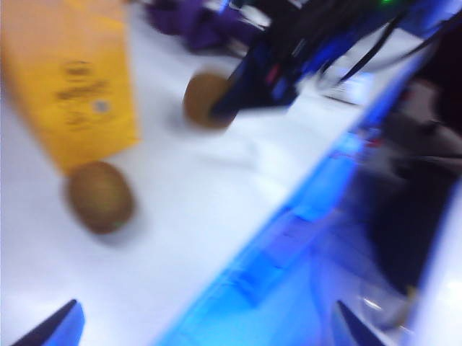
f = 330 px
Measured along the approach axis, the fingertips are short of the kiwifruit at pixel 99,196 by 18 cm.
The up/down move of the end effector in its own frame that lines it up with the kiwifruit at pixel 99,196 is 8 cm down.
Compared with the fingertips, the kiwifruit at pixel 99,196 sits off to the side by 11 cm left.
